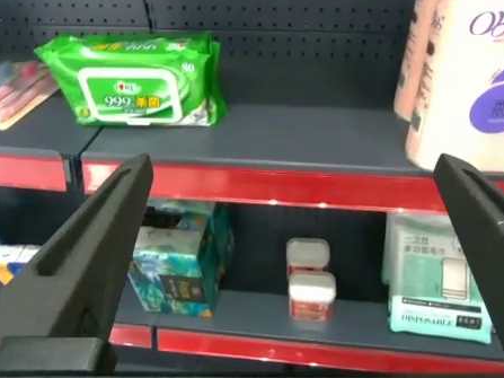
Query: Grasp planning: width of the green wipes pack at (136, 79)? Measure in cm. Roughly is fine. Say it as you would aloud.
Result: Eleven centimetres
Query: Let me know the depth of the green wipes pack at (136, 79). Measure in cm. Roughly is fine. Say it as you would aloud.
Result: Forty-three centimetres
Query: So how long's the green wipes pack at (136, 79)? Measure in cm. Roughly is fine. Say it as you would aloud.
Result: Nineteen centimetres
